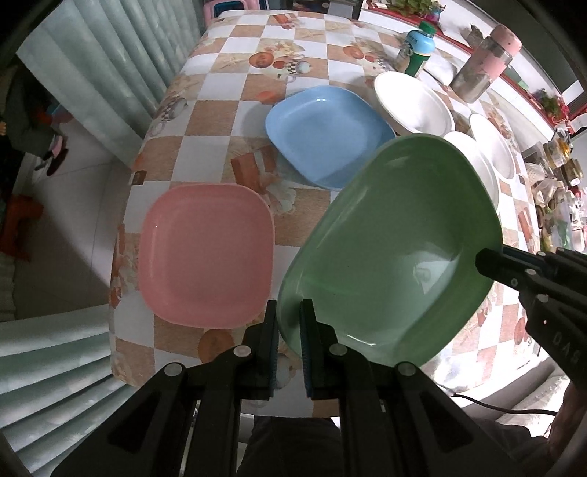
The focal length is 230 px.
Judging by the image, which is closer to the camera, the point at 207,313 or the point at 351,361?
the point at 351,361

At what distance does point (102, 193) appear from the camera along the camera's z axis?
0.80m

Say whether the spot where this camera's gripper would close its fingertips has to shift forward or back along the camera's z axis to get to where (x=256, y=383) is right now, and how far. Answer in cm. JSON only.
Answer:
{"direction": "back", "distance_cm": 6.5}

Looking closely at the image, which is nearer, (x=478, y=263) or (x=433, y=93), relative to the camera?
(x=478, y=263)

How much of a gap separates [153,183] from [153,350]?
198 mm

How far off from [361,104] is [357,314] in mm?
257

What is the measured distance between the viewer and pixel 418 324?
14.9 cm

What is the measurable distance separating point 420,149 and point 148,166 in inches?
11.38

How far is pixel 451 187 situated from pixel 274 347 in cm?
13.0

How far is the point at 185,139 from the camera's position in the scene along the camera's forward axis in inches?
9.53

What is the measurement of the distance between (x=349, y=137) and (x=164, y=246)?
0.833 feet

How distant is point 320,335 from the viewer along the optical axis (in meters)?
0.09

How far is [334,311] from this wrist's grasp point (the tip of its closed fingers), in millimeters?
30

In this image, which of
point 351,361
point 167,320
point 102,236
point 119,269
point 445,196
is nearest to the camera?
point 351,361

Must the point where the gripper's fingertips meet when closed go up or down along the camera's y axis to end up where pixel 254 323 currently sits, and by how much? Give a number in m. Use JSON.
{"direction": "down", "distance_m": 0.040}

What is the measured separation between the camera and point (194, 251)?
22.2 centimetres

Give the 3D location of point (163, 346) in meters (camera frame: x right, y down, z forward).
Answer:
(-0.141, 0.109, 0.211)

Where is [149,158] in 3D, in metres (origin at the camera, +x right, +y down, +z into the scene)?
(-0.179, -0.119, 0.235)

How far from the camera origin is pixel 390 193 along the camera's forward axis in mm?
111

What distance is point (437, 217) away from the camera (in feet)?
0.40

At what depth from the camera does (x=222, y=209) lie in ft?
0.74

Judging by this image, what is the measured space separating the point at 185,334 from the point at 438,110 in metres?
0.46

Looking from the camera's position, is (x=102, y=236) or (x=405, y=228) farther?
(x=102, y=236)

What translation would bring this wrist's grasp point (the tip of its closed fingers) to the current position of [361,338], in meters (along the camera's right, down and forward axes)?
(0.052, 0.028, 0.015)

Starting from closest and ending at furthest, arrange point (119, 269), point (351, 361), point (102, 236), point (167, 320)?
point (351, 361) → point (167, 320) → point (119, 269) → point (102, 236)

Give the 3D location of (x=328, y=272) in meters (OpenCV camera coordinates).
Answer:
(0.023, 0.012, 0.125)

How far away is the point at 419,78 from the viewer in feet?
0.93
